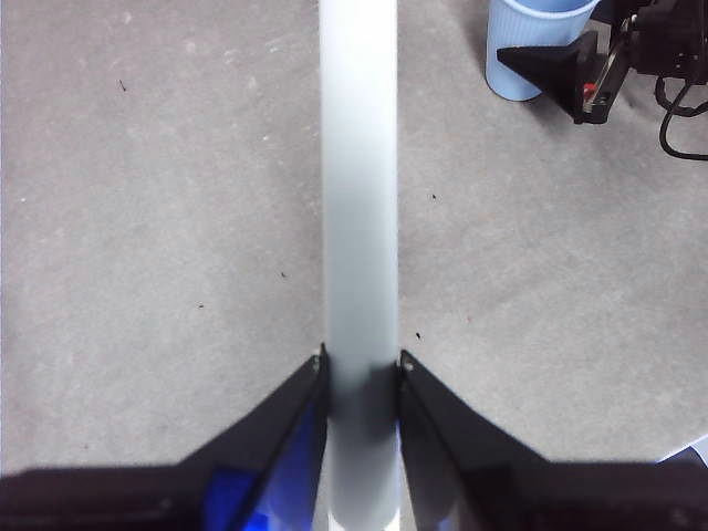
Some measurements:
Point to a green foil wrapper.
There isn't a green foil wrapper in this view.
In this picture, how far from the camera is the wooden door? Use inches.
The camera can't see the wooden door from here.
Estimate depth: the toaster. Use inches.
This photo doesn't show any toaster.
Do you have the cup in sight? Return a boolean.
True
